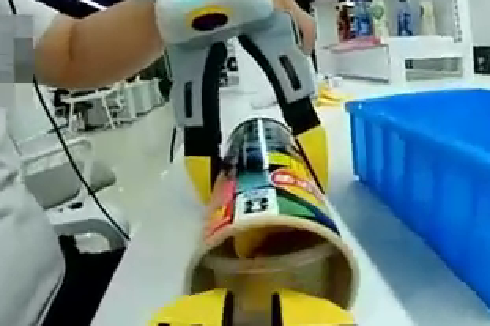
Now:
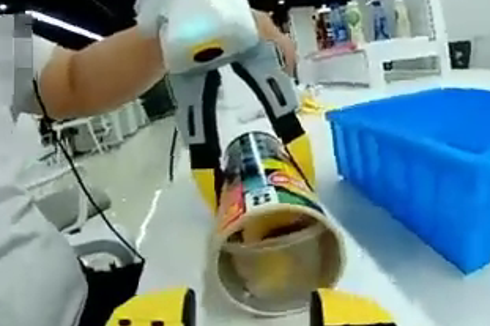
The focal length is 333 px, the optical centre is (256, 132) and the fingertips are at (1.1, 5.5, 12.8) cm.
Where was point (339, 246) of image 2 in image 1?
[351, 271]
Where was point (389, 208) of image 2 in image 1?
[411, 221]
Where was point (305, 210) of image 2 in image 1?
[309, 226]
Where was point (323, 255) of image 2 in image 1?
[330, 282]
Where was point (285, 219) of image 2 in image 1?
[284, 235]
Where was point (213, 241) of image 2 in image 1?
[199, 243]
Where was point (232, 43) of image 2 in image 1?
[239, 9]
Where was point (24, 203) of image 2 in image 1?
[2, 177]
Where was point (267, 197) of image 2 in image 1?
[263, 204]
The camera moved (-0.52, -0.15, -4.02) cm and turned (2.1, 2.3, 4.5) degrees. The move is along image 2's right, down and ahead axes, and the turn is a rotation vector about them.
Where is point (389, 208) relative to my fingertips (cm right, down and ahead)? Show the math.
Same point in image 1: (411, 221)
Lens distortion: too large to triangulate
Estimated depth ~ 24.6 cm
Right of the camera ~ 10.7 cm
Down from the camera ~ 6.1 cm
From the fingertips = (right, down, depth) - fingertips = (10.7, 6.1, 24.6) - (1.1, 5.5, 12.8) = (9.6, 0.6, 11.8) cm
Between the fingers? no
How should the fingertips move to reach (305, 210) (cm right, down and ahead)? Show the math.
Same point in image 1: (309, 226)
Lens distortion: small
Without the rotation = (309, 226) rotated by (-2.1, -2.3, -4.5) degrees = (304, 235)
Parallax in y = 235 - 210 = 25 px
Pixels from centre = 235 - 132 = 103 px
Depth = (focal length * move down - pixels from centre * move ahead) / parallax = (333 * (-0.15) - 103 * (-4.02)) / 25 = (-49.95 - (-414.06)) / 25 = 364.11 / 25 = 14.6 cm
Right of the camera = (x - centre x) * depth / focal length = (305 - 256) * 14.6 / 333 = 2.1 cm
Down from the camera = (y - centre y) * depth / focal length = (210 - 132) * 14.6 / 333 = 3.4 cm
From the fingertips = (right, down, depth) - fingertips = (2.1, 3.4, 14.6) - (1.1, 5.5, 12.8) = (1.0, -2.1, 1.8) cm
Between the fingers? no
